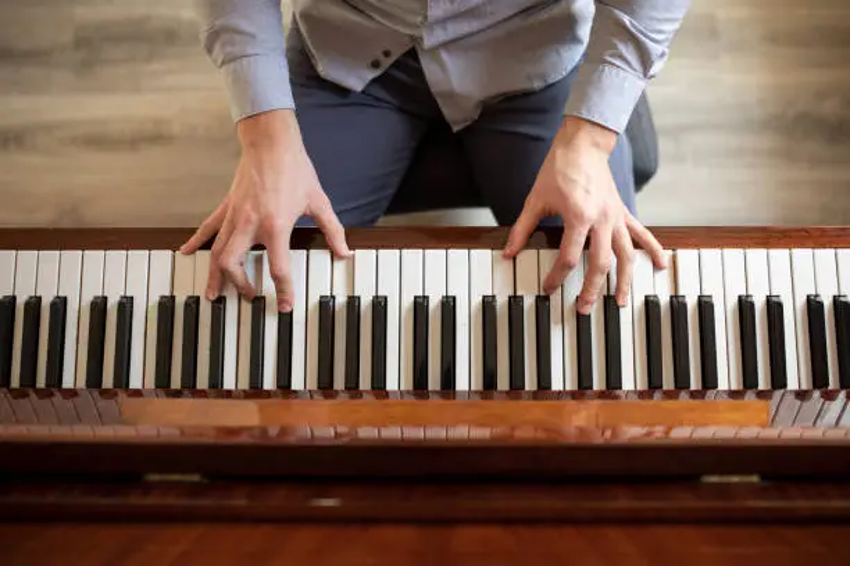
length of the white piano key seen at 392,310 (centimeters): 14.8
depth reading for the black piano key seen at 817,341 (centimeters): 113.3
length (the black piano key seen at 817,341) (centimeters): 9.7
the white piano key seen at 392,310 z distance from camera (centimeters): 114.2
